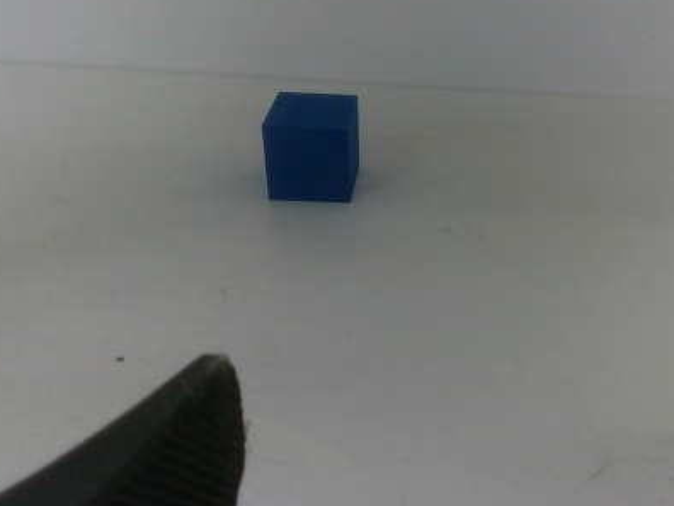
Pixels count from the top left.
Estimate the left/right move needed to align the gripper with the blue cube @ <310, 123>.
1. right 8.0 cm
2. left 8.0 cm
Answer: 2
I'd like the distance from the camera to the blue cube @ <310, 123>.
1. 89.9 cm
2. 44.9 cm
Answer: 2
